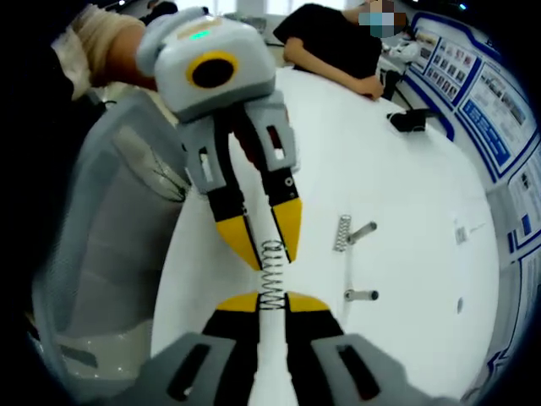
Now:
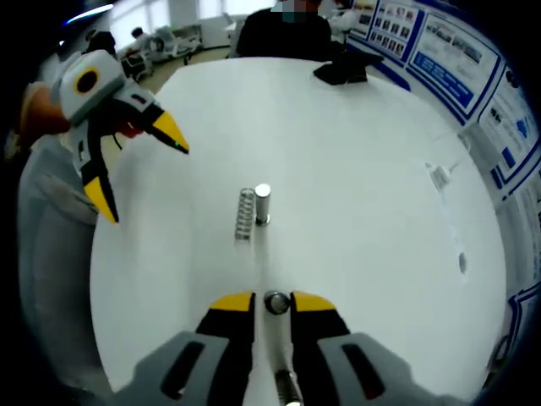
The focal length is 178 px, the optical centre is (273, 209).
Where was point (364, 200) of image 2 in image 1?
[411, 241]
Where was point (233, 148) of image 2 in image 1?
[333, 176]
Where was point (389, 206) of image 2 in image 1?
[424, 249]
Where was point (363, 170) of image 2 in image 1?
[414, 218]
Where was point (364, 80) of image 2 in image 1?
[423, 130]
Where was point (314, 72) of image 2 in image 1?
[388, 116]
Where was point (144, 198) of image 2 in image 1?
[253, 196]
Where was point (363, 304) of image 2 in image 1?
[396, 313]
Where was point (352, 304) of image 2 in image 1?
[390, 311]
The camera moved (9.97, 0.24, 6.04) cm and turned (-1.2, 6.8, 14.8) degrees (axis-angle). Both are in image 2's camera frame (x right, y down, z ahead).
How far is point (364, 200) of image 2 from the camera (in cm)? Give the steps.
Match in image 1: (411, 241)
Lens distortion: too large to triangulate
Depth by eye ~ 20.4 cm
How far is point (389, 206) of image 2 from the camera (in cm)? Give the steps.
Match in image 1: (424, 249)
Lens distortion: too large to triangulate
Depth by eye ~ 20.4 cm
